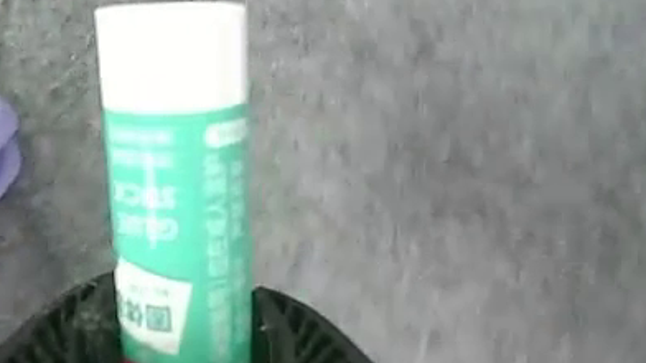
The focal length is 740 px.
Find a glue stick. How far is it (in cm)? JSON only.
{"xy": [173, 66], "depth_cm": 10.5}
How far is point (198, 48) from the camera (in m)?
0.105
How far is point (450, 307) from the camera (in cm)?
26.6
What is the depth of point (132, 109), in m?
0.108
